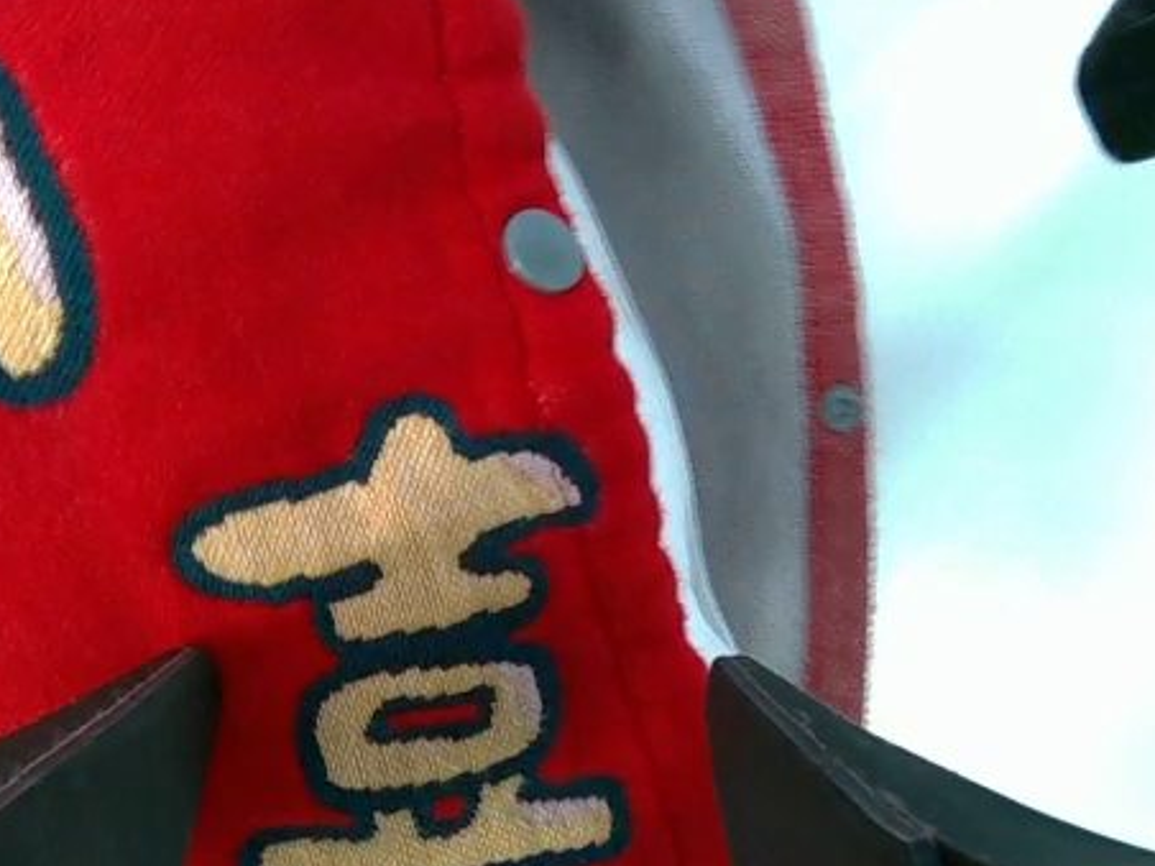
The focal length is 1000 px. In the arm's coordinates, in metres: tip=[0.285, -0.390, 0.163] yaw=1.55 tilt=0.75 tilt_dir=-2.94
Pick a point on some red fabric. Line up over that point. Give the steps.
Red fabric: pixel (290, 126)
Spot straight below the gripper: (464, 667)
Gap right in the picture ≈ -0.023 m
Gap up in the picture ≈ 0.077 m
Picture right, in the arm's axes = (cos(yaw), sin(yaw)) = (cos(1.55), sin(1.55)) = (0.021, 1.000)
Picture up, in the arm's axes = (-sin(yaw), cos(yaw)) = (-1.000, 0.021)
Move = gap right × picture right + gap up × picture up = -0.023 × (0.021, 1.000) + 0.077 × (-1.000, 0.021) = (-0.077, -0.021) m
Target = tip + move = (0.285, -0.390) + (-0.077, -0.021) = (0.208, -0.411) m
Distance to move = √((-0.077)² + (-0.021)²) = 0.080 m
Already lined up (within 0.02 m)? 0.080 ≥ 0.02, so no
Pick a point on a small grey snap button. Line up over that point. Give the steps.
Small grey snap button: pixel (841, 407)
Spot straight below the gripper: (464, 667)
Gap right in the picture ≈ 0.067 m
Gap up in the picture ≈ 0.038 m
Picture right, in the arm's axes = (cos(yaw), sin(yaw)) = (cos(1.55), sin(1.55)) = (0.021, 1.000)
Picture up, in the arm's axes = (-sin(yaw), cos(yaw)) = (-1.000, 0.021)
Move = gap right × picture right + gap up × picture up = 0.067 × (0.021, 1.000) + 0.038 × (-1.000, 0.021) = (-0.037, 0.068) m
Target = tip + move = (0.285, -0.390) + (-0.037, 0.068) = (0.248, -0.322) m
Distance to move = √((-0.037)² + 0.068²) = 0.077 m
Already lined up (within 0.02 m)? 0.077 ≥ 0.02, so no
